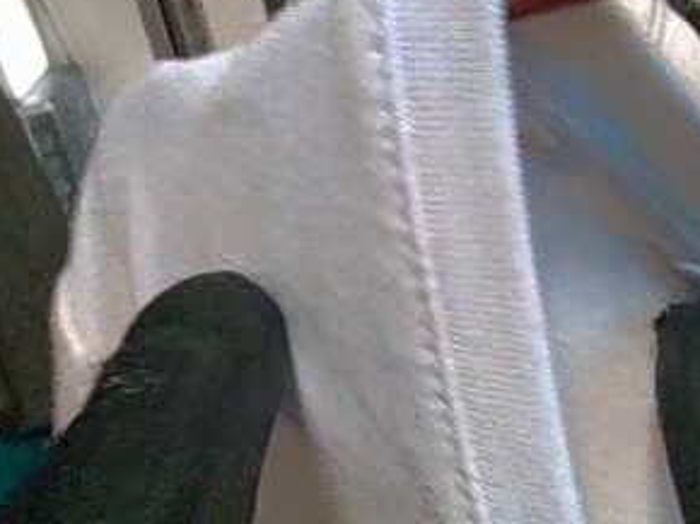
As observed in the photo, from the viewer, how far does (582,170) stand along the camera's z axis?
3.71 inches

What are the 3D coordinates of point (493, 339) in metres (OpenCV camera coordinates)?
(0.011, 0.006, 0.077)

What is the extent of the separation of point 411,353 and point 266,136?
0.089ft

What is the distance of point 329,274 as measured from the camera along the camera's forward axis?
88 mm

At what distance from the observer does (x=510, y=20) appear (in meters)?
0.081

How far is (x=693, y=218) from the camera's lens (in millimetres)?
93

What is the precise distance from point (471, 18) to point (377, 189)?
0.051ft

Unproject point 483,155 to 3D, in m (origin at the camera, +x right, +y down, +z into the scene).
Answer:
(0.010, -0.008, 0.075)

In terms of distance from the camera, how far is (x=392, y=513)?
89 millimetres

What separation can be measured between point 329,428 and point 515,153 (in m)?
0.034

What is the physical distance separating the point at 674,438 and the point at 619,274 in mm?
19

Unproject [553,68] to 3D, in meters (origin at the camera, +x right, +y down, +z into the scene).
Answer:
(0.019, -0.018, 0.089)

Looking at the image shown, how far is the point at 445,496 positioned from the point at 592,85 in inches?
1.53

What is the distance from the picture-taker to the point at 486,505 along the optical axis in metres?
0.080

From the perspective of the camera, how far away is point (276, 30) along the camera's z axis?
0.091 meters

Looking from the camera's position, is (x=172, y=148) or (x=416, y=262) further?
(x=172, y=148)

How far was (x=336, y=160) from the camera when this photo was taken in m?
0.084

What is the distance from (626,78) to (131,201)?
0.229 ft

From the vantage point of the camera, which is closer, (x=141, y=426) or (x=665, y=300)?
(x=141, y=426)

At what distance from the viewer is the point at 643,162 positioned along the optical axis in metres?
0.091
